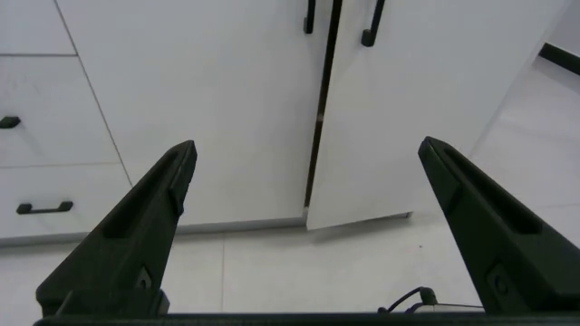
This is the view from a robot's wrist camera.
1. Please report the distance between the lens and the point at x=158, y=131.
550 mm
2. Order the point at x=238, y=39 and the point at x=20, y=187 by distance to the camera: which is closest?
the point at x=238, y=39
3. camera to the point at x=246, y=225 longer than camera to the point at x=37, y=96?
yes
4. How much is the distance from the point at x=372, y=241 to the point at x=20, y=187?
841 mm
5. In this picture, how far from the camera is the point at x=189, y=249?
789 mm
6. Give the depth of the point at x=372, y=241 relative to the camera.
851 mm
